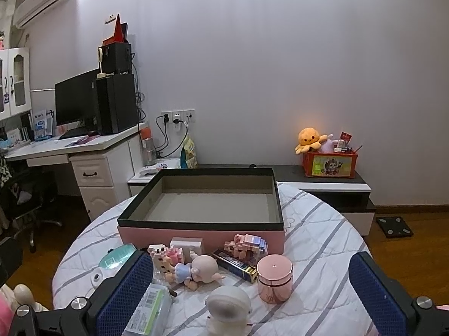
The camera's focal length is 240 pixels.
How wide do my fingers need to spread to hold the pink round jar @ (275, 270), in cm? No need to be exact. 4 cm
